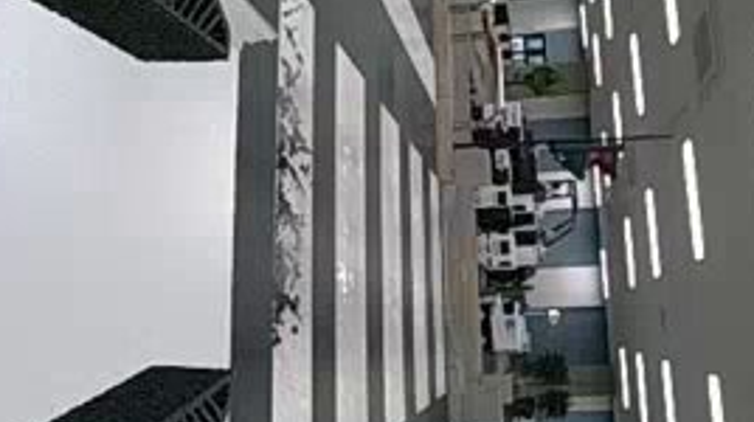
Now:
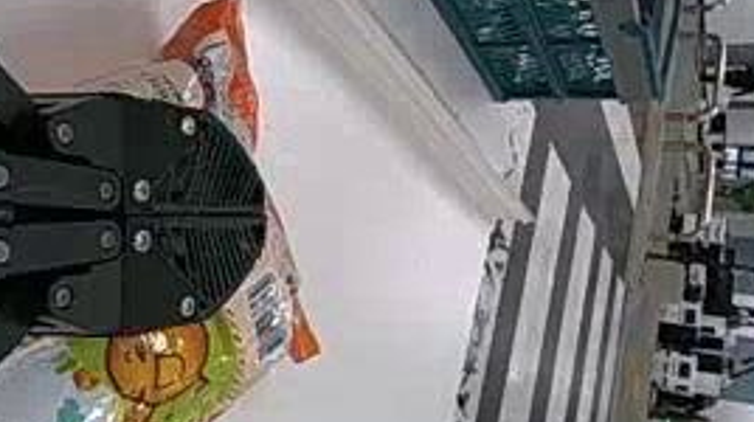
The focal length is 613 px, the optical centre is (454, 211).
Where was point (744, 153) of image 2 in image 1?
[528, 41]
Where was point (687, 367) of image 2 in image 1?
[507, 244]
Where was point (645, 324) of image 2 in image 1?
[463, 215]
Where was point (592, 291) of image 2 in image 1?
[406, 186]
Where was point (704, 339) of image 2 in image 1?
[517, 216]
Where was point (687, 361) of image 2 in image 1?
[506, 239]
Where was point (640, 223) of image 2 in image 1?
[442, 117]
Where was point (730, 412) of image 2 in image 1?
[549, 278]
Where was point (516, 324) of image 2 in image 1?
[335, 226]
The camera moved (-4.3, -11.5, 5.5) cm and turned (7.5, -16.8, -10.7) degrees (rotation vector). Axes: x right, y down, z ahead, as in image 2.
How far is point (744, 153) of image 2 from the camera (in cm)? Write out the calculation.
In image 1: (528, 41)
Lens distortion: small
Corrected for the turn = (528, 41) rotated by (-7.5, 16.8, 10.7) degrees = (743, 149)
Shift in y = 149 - 153 = -4 px, too small to triangulate
Depth by eye ~ 1527.8 cm
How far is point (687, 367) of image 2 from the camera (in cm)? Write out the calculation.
In image 1: (507, 244)
Lens distortion: small
Corrected for the turn = (507, 244) rotated by (-7.5, 16.8, 10.7) degrees = (684, 359)
Shift in y = 359 - 367 = -8 px, too small to triangulate
Depth by eye ~ 866.6 cm
